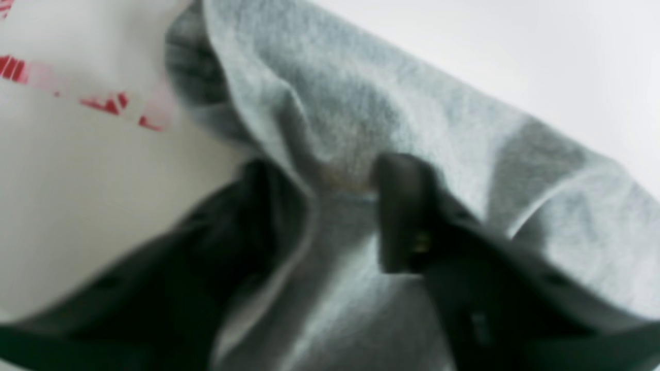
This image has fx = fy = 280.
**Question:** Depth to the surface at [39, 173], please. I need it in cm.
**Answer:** 10 cm.

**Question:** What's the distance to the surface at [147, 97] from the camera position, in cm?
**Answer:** 11 cm.

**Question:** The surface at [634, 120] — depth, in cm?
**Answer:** 19 cm.

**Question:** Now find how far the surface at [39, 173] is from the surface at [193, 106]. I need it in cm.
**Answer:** 6 cm.

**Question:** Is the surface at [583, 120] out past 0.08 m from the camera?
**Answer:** Yes.

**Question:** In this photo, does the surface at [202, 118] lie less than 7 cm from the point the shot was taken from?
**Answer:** No.

